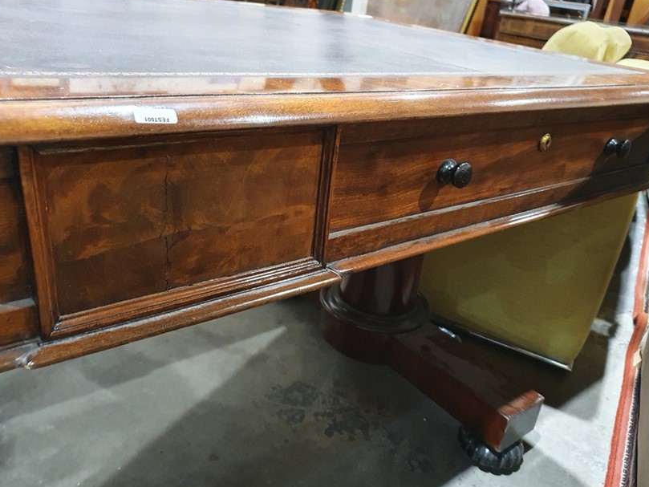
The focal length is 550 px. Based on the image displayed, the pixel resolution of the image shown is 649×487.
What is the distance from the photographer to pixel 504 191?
689 millimetres

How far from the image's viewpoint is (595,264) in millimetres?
1164

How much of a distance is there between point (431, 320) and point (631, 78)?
763mm

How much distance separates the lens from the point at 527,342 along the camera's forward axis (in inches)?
50.8

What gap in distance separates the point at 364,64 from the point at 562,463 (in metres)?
0.85

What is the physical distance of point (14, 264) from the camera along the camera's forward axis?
385 mm

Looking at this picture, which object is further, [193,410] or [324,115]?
[193,410]

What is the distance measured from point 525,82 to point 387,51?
21cm

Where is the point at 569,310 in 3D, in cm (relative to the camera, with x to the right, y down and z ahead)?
(54, 15, 121)

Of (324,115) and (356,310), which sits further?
(356,310)

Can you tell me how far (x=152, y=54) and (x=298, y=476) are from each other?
0.74 m

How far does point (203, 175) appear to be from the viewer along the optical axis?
429mm

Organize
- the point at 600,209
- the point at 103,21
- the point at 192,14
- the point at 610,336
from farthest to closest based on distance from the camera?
1. the point at 610,336
2. the point at 600,209
3. the point at 192,14
4. the point at 103,21

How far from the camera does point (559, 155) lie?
0.73 meters

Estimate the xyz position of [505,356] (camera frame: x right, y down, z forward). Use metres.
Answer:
(0.43, 0.27, 1.32)

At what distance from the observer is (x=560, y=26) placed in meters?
2.64

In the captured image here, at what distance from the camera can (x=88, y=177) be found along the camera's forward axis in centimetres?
38

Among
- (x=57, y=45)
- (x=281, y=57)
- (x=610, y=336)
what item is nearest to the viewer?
(x=57, y=45)

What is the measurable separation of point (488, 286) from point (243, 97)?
992 millimetres

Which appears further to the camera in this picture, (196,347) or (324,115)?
(196,347)

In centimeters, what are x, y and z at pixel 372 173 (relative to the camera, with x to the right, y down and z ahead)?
(5, -7, 55)

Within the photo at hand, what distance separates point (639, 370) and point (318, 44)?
3.60ft

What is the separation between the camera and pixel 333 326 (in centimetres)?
128
